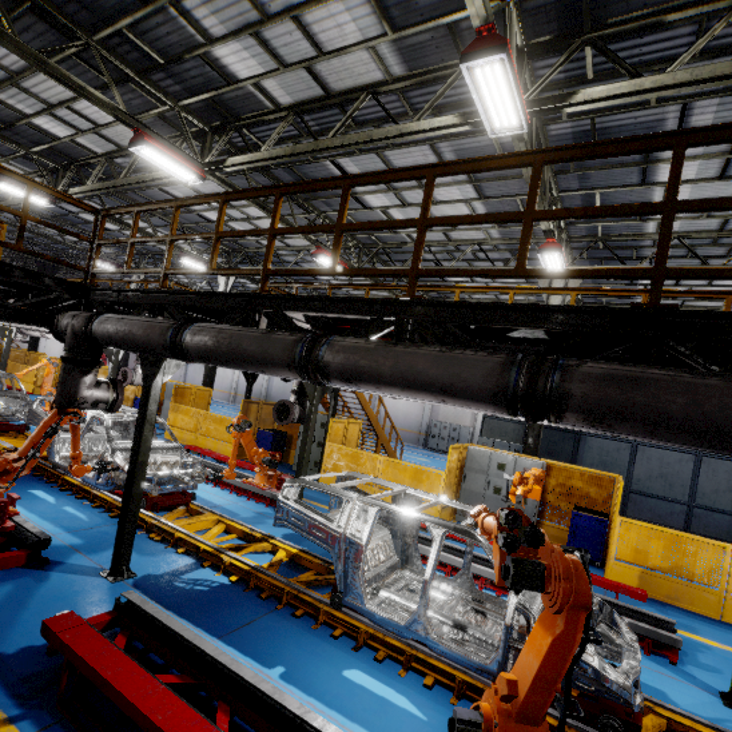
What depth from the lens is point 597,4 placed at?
6.35 m

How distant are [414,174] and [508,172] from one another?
767 centimetres

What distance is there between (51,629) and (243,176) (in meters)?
12.8

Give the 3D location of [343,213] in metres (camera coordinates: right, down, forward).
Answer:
(-0.25, -1.66, 4.78)

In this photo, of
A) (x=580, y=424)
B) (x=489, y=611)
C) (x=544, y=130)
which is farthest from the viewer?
(x=544, y=130)

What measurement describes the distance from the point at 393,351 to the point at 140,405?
4335 mm

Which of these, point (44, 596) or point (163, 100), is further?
point (163, 100)

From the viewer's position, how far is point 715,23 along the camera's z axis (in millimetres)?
6326

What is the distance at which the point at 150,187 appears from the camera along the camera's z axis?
15.5 metres

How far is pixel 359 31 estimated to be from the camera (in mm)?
7493

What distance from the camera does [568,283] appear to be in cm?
1350

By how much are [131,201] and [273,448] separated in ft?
36.5

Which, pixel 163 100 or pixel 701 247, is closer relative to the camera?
pixel 163 100

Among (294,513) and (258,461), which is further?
(258,461)

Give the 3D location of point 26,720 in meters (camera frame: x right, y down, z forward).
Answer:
(-2.87, 3.00, 3.43)

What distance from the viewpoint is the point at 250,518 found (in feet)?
30.9

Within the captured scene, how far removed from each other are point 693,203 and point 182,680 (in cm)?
597

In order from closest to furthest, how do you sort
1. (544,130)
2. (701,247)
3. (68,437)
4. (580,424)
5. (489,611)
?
1. (580,424)
2. (489,611)
3. (544,130)
4. (68,437)
5. (701,247)

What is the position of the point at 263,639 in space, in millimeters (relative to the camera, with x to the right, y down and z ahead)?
(-1269, 3397, 5105)

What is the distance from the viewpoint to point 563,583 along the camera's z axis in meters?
2.49

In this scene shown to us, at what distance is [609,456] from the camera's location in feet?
55.6

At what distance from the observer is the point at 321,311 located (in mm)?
4728

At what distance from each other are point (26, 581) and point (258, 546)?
3.32 meters
